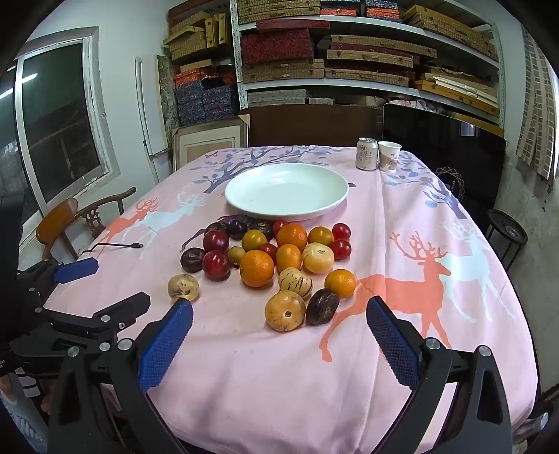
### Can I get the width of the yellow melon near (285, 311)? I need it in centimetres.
About 4.3 centimetres.

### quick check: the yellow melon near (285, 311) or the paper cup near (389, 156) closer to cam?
Going with the yellow melon.

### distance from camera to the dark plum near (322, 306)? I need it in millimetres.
Estimated at 208 millimetres.

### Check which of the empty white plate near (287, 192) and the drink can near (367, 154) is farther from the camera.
The drink can is farther.

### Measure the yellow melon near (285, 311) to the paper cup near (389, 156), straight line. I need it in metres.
Straight line: 0.540 metres.

